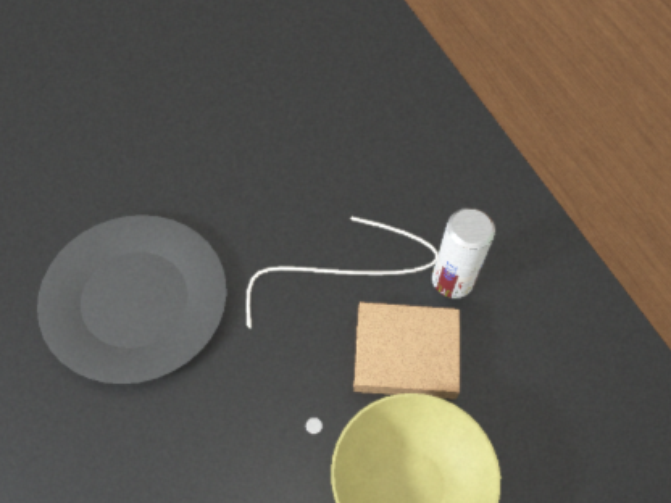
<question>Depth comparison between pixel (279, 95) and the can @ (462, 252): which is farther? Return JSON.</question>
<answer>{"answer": "pixel (279, 95)"}</answer>
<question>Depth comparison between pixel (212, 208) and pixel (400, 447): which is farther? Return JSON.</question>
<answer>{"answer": "pixel (212, 208)"}</answer>
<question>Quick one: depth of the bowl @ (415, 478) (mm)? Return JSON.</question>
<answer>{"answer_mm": 859}</answer>
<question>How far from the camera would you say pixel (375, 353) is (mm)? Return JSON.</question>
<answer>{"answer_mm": 907}</answer>
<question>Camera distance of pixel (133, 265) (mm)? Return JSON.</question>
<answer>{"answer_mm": 980}</answer>
